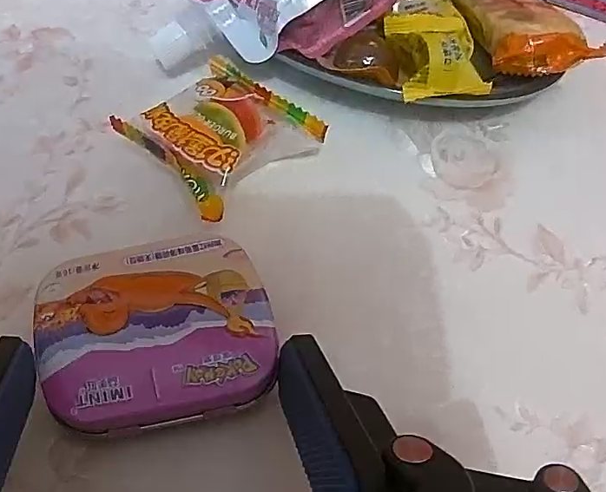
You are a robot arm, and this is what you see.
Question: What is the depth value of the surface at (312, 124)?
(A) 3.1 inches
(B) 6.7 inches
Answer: (B) 6.7 inches

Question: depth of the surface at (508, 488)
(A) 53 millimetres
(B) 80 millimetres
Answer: (B) 80 millimetres

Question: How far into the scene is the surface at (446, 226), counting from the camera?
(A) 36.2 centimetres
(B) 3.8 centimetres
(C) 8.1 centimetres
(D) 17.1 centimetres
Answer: (D) 17.1 centimetres

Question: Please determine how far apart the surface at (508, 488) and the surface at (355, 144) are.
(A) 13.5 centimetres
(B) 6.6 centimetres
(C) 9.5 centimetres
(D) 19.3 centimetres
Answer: (A) 13.5 centimetres

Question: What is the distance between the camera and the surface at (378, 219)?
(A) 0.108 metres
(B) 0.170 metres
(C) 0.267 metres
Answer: (B) 0.170 metres

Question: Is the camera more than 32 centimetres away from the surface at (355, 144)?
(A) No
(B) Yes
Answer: (A) No

